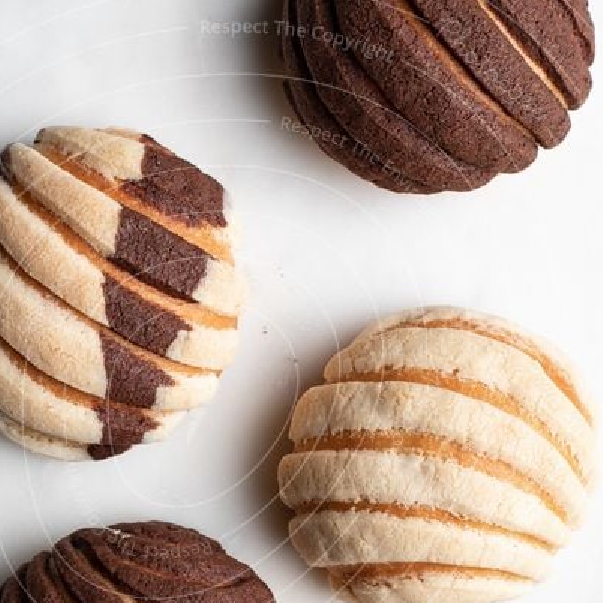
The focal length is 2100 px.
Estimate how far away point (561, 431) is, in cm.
66.5
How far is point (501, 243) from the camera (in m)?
0.72
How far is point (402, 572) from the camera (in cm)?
66.7
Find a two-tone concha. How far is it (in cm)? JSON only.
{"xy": [87, 291], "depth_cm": 64.8}
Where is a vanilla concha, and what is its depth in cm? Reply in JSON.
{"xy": [438, 464], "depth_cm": 65.4}
